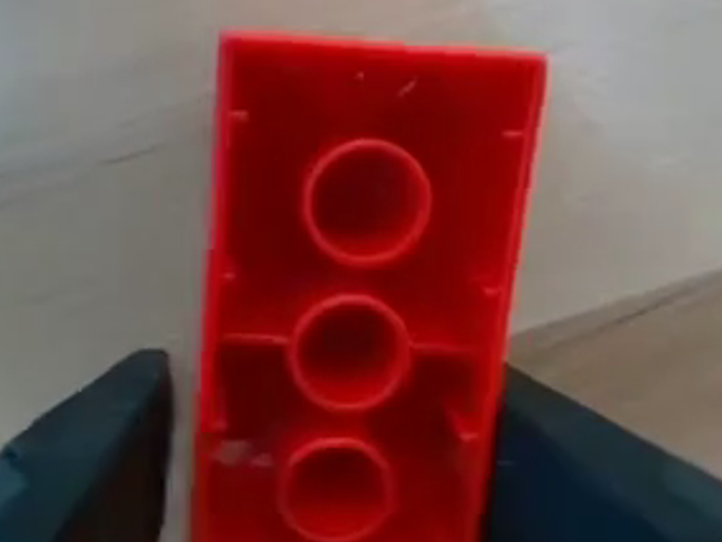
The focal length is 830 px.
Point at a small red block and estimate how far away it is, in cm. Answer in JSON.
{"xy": [374, 153], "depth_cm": 8.4}
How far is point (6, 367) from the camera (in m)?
0.109
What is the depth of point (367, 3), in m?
0.100
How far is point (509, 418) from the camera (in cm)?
8.7
